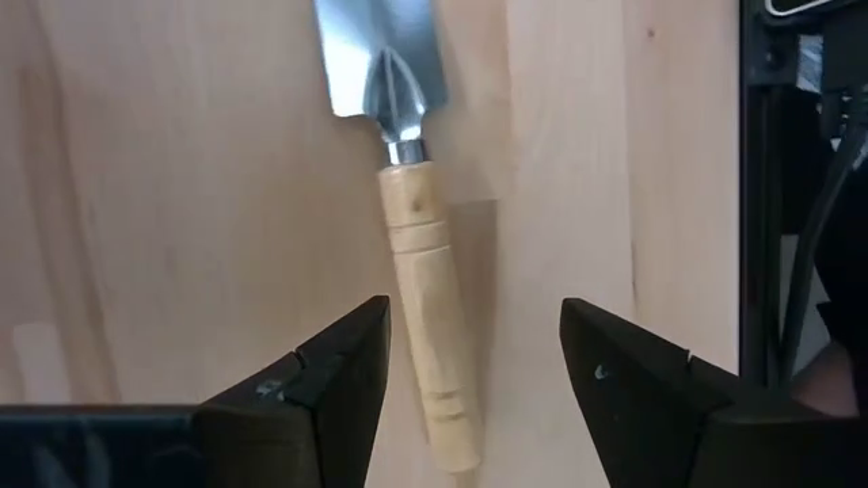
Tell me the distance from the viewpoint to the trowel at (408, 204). 5.1 inches
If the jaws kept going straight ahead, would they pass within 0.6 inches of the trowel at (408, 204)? no
